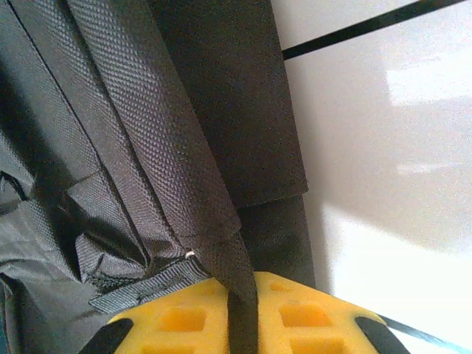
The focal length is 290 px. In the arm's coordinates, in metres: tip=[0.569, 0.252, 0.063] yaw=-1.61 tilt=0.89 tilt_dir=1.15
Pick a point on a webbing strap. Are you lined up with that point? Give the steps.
Webbing strap: pixel (236, 273)
Spot straight below the gripper: (298, 260)
Gap right in the picture: about 0.011 m (measured in the arm's xy plane; from this camera angle, the point appears left of the landing spot)
Gap up in the picture: about 0.012 m (measured in the arm's xy plane; from this camera angle, the point appears below the landing spot)
Picture right, in the arm's axes = (cos(yaw), sin(yaw)) = (cos(-1.61), sin(-1.61)) = (-0.039, -0.999)
Picture up, in the arm's axes = (-sin(yaw), cos(yaw)) = (0.999, -0.039)
Move = gap right * picture right + gap up * picture up = 0.011 * (-0.039, -0.999) + 0.012 * (0.999, -0.039) = (0.012, -0.011) m
Goal = tip + move = (0.569, 0.252) + (0.012, -0.011) = (0.581, 0.241) m
Distance to move = sqrt(0.012^2 + (-0.011)^2) = 0.016 m
Lined up (within 0.02 m)? 0.016 < 0.02, so yes
